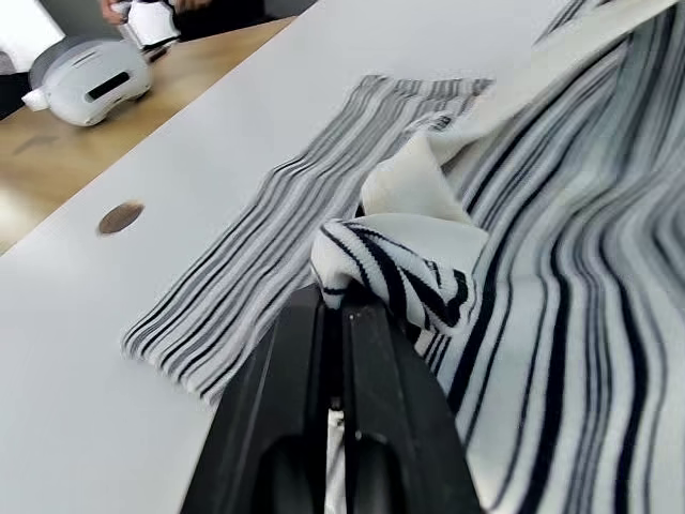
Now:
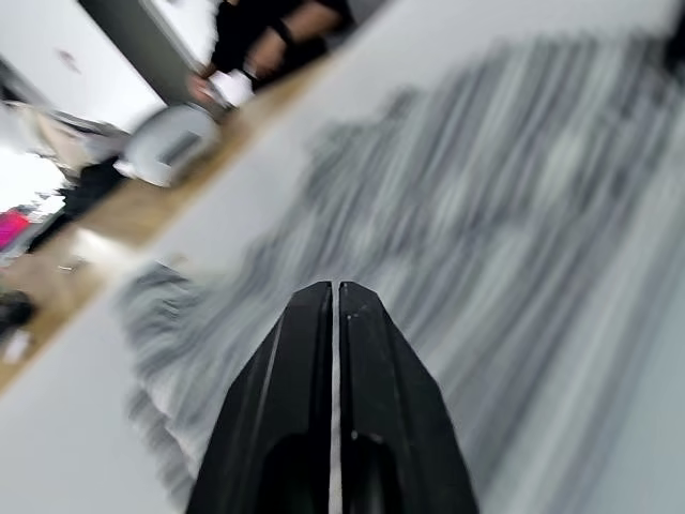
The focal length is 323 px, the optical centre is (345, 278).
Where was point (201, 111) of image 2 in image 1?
[130, 44]
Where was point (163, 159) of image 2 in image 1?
[82, 93]
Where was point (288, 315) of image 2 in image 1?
on the gripper
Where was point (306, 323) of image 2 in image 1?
on the gripper
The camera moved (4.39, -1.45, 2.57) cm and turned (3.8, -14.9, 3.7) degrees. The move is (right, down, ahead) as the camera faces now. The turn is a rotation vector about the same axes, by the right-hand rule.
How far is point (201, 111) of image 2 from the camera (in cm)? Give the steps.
In image 1: (130, 44)
Lens distortion: small
With the camera's turn undone = (130, 44) rotated by (-3.8, 14.9, -3.7) degrees = (230, 110)
Disparity in x = 230 - 201 = 29 px
Pixels from centre = 230 - 345 = -115 px
Depth = (focal length * move right - pixels from centre * move ahead) / disparity = (323 * 4.39 - (-115) * 2.57) / 29 = (1417.97 - (-295.55)) / 29 = 1713.52 / 29 = 59.1 cm
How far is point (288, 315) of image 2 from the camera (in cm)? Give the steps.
In image 1: it moves with the camera, so can't triangulate
Estimated depth: about 7.6 cm
